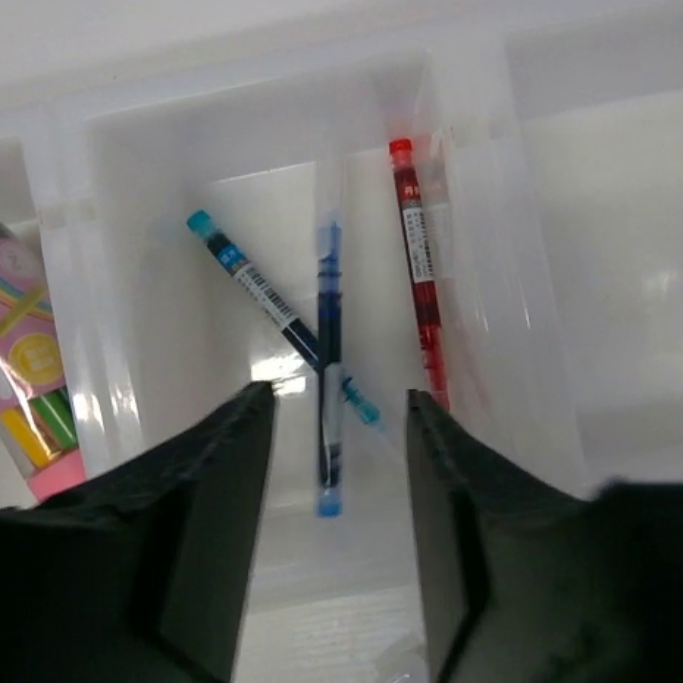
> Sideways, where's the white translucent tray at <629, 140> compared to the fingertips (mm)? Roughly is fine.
right: 116mm
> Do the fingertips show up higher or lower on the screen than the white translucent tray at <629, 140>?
lower
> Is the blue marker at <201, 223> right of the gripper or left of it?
left
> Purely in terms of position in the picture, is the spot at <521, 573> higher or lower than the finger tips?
lower
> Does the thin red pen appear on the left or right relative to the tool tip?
right
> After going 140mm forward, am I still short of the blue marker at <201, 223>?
no
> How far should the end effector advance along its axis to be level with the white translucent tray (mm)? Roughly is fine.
approx. 131mm
